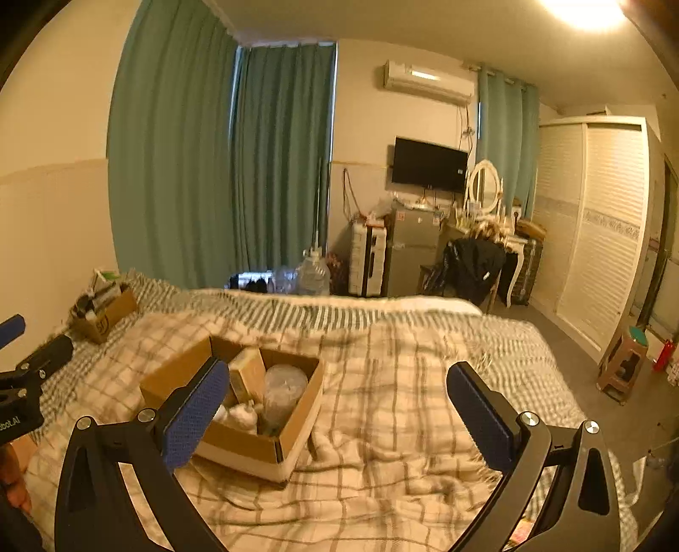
**Estimate depth: the spot at pixel (407, 363).**
around 48.4 centimeters

**Range to the spot at pixel (284, 413)?**
around 32.5 centimeters

**For this image, is the spot at pixel (175, 235) less than 300 centimeters away from the camera? Yes or no?**
yes

**Could you estimate how far the spot at pixel (391, 332) is from the camera?**
around 54.8 centimeters

**Please tell me the depth of the spot at pixel (273, 425) as seen from the camera.**
around 33.3 centimeters

**Can you measure the spot at pixel (444, 177) to the spot at pixel (226, 249)?**
around 214.1 centimeters

**depth of the spot at pixel (226, 249)**
around 225.6 centimeters

